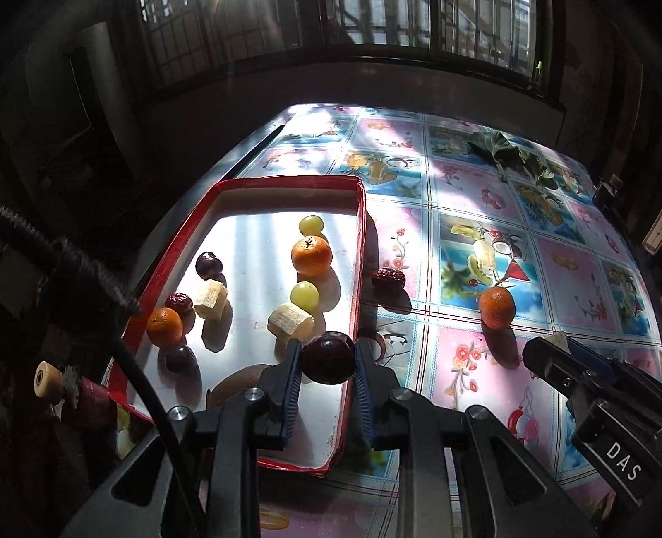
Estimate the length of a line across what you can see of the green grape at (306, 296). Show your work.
Actual size ≈ 2.4 cm
Edges: (293, 288), (318, 303)
Apparent size = √((318 − 293)² + (303 − 288)²) = 29 px
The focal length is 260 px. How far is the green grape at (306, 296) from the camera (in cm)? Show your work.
Distance = focal length × actual size ÷ apparent size = 260 × 2.4 ÷ 29 = 21.5 cm
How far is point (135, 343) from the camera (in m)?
0.189
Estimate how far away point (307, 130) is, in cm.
46.1
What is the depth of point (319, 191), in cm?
29.8
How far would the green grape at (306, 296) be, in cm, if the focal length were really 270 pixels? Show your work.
Distance = focal length × actual size ÷ apparent size = 270 × 2.4 ÷ 29 = 22.3 cm
